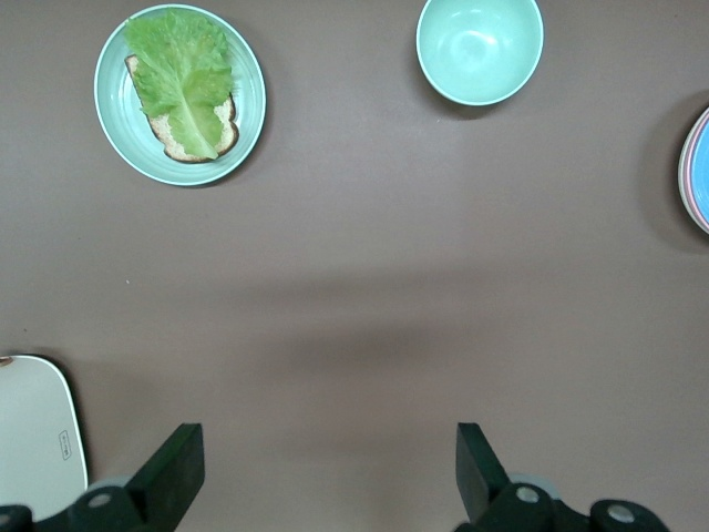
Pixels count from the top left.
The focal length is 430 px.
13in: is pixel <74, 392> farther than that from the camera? Yes
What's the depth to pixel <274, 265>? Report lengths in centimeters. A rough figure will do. Approx. 55cm
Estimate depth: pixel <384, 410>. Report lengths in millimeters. Approx. 585mm
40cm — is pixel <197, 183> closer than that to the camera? No
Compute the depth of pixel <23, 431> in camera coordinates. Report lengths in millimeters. Approx. 502mm
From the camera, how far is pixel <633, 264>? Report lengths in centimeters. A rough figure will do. Approx. 55cm
